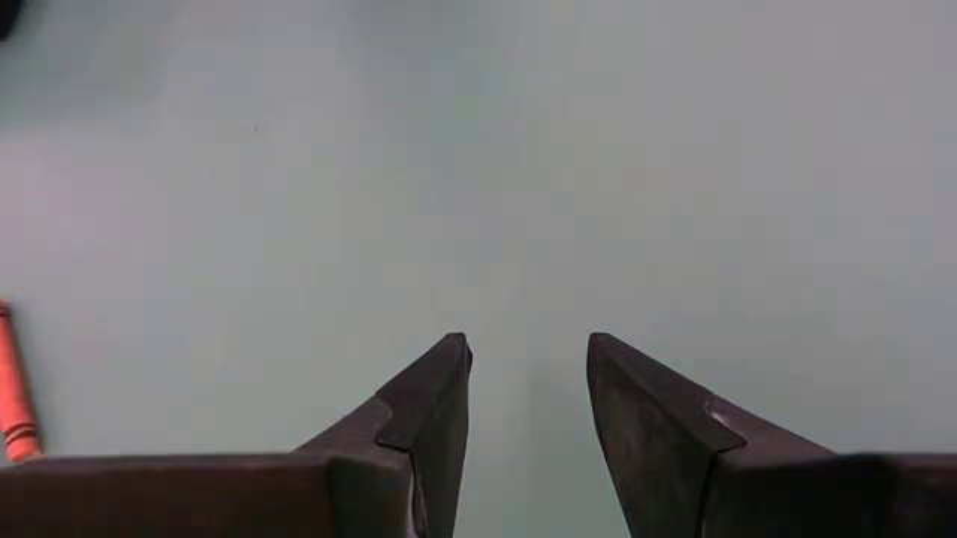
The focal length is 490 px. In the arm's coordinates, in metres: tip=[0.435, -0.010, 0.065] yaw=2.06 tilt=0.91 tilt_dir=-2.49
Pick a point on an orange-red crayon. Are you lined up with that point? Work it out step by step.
Orange-red crayon: pixel (27, 447)
Spot straight below the gripper: (550, 418)
Error right in the picture ≈ -0.198 m
Error up in the picture ≈ -0.001 m
Picture right, in the arm's axes = (cos(yaw), sin(yaw)) = (cos(2.06), sin(2.06)) = (-0.470, 0.883)
Picture up, in the arm's axes = (-sin(yaw), cos(yaw)) = (-0.883, -0.470)
Move = error right × picture right + error up × picture up = -0.198 × (-0.470, 0.883) + (-0.001) × (-0.883, -0.470) = (0.094, -0.174) m
New position = tip + move = (0.435, -0.010) + (0.094, -0.174) = (0.529, -0.184) m
Distance to move = √(0.094² + (-0.174)²) = 0.198 m
Lined up (within 0.02 m)? 0.198 ≥ 0.02, so no
